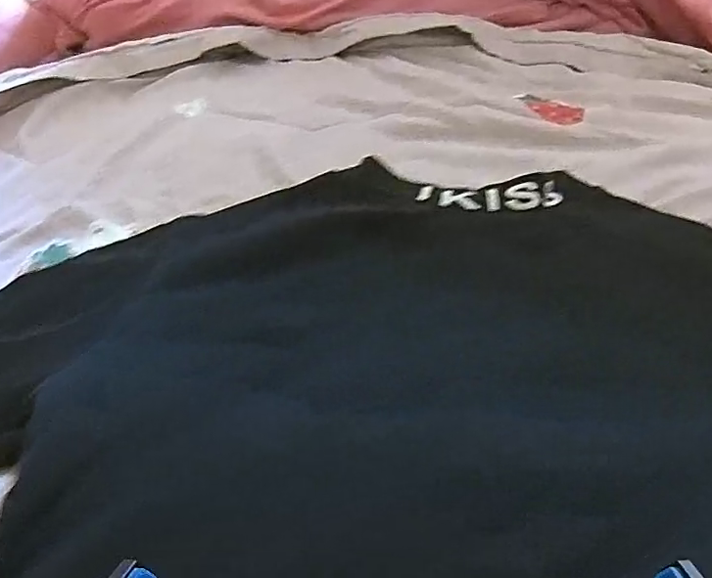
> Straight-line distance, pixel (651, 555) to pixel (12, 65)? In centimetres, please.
82.3 centimetres
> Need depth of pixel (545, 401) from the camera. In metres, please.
0.244 metres
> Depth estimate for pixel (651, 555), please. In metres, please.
0.183 metres
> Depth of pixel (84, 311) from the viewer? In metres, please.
0.302 metres
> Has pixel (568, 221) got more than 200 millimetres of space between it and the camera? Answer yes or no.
yes
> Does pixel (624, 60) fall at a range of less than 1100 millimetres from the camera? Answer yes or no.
yes
